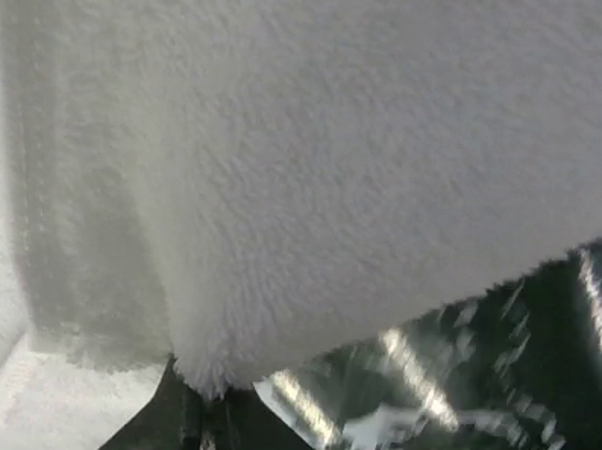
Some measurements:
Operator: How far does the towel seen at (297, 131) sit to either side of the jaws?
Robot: Right 16 mm.
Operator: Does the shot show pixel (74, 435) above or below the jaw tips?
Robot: Below.
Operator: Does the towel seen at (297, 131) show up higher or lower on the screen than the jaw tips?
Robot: Higher.
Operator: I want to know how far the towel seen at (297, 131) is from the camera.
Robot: Roughly 100 mm.
